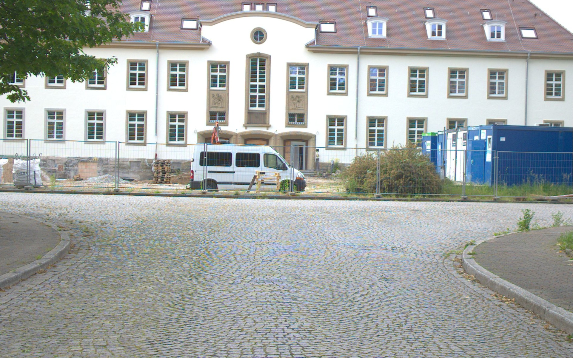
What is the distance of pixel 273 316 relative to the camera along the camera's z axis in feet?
31.7

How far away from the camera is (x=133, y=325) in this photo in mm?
9255

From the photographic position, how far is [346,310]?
10356 mm

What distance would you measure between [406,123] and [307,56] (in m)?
8.83

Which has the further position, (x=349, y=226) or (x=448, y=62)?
(x=448, y=62)

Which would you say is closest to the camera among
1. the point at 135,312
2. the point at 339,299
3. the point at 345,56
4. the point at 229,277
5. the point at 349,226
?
the point at 135,312

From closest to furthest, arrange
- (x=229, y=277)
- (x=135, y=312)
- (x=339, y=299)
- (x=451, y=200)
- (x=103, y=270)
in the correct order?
(x=135, y=312)
(x=339, y=299)
(x=229, y=277)
(x=103, y=270)
(x=451, y=200)

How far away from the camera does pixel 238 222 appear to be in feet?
77.6

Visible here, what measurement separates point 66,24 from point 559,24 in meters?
63.1

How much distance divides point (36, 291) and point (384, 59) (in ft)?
213

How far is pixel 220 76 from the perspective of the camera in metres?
75.1

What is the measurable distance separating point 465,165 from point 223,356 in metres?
44.6

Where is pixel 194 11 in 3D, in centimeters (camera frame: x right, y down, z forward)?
(-681, -1230, 7743)

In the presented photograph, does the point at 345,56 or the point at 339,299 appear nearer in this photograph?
the point at 339,299

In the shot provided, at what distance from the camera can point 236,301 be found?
10822 millimetres

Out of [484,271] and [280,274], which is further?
[484,271]

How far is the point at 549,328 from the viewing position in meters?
10.2

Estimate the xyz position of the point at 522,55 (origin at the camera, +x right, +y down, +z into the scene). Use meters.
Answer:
(17.50, -8.81, 75.30)

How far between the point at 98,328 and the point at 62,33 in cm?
1355

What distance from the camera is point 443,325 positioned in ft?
31.8

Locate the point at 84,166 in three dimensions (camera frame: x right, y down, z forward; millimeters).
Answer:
(-14673, -657, 75010)

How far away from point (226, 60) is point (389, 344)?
67.3 m

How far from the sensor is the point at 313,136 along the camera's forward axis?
75788mm
